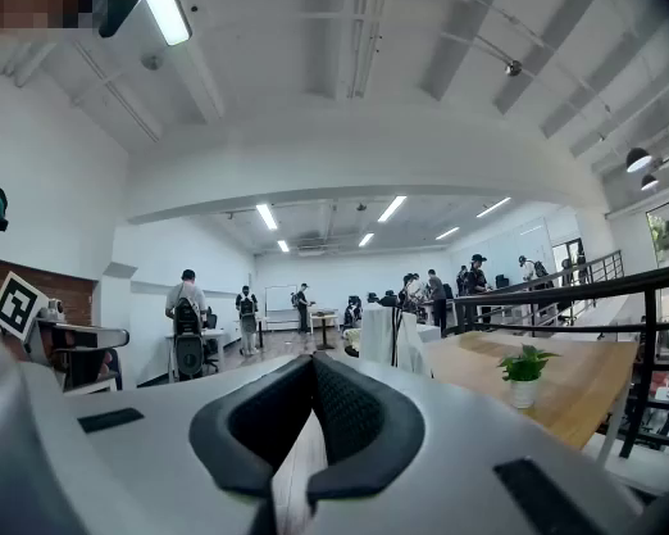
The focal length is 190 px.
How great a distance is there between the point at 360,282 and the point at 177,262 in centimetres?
486.5

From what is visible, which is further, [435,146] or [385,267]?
[385,267]

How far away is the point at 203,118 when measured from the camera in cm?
164.7

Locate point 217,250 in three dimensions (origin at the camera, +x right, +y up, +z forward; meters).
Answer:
(-2.693, 0.366, 4.000)

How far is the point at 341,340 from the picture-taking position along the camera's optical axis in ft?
16.117

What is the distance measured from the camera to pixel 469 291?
10.582 feet

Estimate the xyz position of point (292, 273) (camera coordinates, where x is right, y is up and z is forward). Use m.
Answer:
(-1.280, -0.204, 5.897)

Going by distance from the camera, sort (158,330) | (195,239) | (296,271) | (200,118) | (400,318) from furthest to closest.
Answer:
1. (296,271)
2. (195,239)
3. (158,330)
4. (200,118)
5. (400,318)

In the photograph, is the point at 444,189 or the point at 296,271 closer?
the point at 444,189

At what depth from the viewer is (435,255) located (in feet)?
20.923

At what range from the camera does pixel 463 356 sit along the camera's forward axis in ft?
3.245

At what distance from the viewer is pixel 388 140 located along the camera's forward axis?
1.867 metres

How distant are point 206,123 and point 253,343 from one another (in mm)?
4007

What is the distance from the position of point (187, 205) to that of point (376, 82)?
2.629 m

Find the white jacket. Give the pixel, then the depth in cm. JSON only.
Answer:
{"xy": [392, 336], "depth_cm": 76.1}

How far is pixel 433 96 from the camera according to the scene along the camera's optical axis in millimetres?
2045

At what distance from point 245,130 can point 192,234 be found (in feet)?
7.636

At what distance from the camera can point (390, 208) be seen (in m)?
3.866
